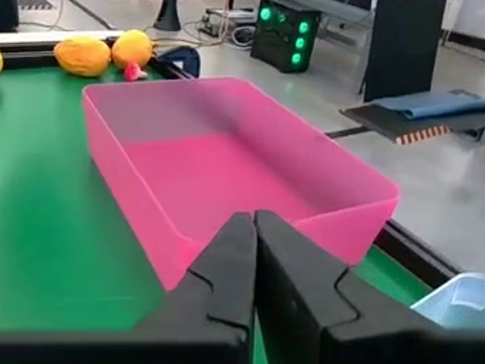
Query: Robot, is the pink basket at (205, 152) under 250 mm from your finger tips? (yes/no)
Result: No
